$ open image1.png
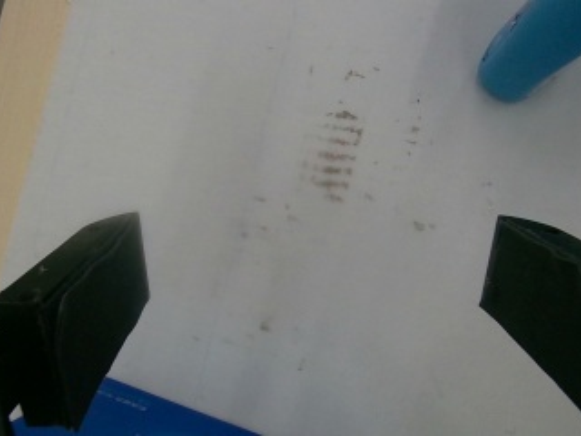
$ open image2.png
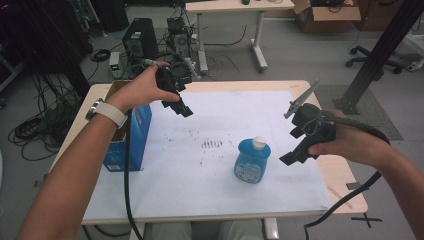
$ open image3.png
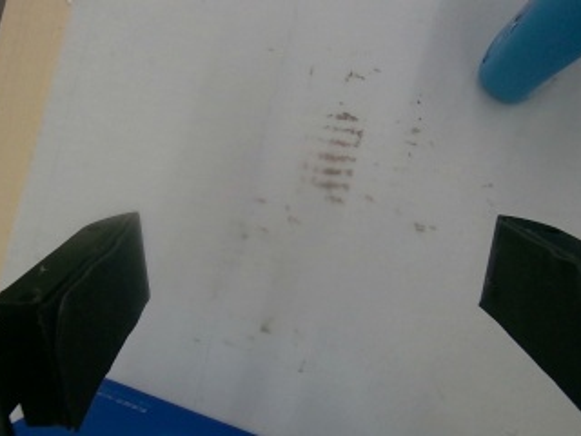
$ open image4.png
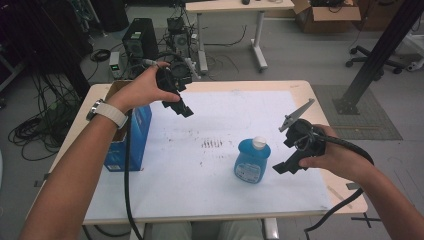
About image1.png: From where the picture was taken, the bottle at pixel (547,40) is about 22.3 centimetres away.
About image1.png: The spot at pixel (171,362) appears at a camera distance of 32.4 centimetres.
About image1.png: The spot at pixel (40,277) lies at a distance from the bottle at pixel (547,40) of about 26.7 centimetres.
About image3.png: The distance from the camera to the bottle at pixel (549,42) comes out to 22.2 centimetres.
